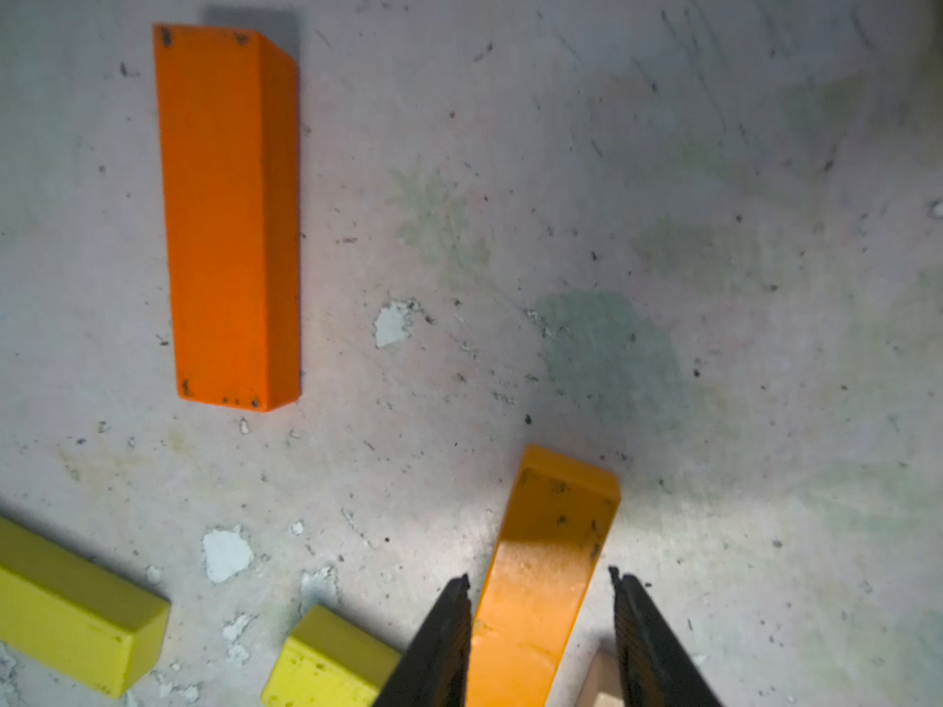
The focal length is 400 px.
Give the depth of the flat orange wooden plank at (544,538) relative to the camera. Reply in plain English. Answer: Maybe 10.9cm.
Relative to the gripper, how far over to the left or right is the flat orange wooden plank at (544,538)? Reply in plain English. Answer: 0.3cm to the right, approximately.
